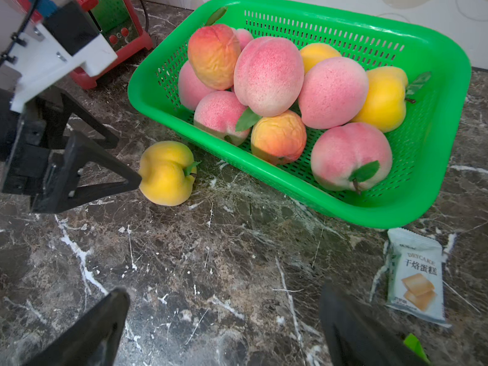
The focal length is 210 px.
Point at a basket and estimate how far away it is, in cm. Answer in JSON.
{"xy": [379, 41], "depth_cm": 28.4}
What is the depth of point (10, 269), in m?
0.307
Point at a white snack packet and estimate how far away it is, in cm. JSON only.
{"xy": [416, 292], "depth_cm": 21.5}
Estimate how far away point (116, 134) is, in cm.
39.3
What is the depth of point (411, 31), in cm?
26.2
